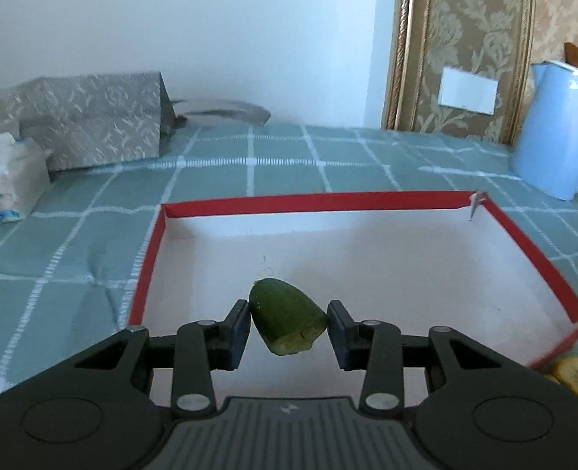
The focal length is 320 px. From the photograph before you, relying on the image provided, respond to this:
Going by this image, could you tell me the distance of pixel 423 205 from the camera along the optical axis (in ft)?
1.00

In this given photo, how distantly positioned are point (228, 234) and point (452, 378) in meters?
0.23

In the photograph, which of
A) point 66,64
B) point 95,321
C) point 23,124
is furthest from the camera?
point 66,64

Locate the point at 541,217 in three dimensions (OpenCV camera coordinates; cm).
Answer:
(35.6, -2.3, 35.1)

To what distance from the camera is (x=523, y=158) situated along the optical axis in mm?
451

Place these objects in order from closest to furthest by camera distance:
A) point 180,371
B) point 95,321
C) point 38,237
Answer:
point 180,371 → point 95,321 → point 38,237

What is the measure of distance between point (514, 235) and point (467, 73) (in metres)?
0.53

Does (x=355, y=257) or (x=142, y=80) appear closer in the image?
(x=355, y=257)

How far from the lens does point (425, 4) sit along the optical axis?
0.49m

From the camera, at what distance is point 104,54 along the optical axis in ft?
1.77

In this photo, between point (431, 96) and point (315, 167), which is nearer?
point (315, 167)

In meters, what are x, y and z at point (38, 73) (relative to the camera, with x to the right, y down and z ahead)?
(-0.598, -0.381, 0.518)

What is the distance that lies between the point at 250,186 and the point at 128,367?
0.30 meters

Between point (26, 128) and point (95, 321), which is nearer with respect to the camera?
point (95, 321)

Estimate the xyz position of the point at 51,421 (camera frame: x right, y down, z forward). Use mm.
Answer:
(-48, 38, 44)

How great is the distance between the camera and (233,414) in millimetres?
57

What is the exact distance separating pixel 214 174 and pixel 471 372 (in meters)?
0.35

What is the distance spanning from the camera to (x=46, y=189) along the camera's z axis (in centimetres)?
33.0

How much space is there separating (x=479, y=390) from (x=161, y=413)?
6.9 cm

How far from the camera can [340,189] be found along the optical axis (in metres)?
0.36

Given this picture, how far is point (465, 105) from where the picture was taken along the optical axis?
0.63 m

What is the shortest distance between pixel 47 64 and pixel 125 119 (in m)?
0.45

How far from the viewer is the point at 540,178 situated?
42.5 centimetres
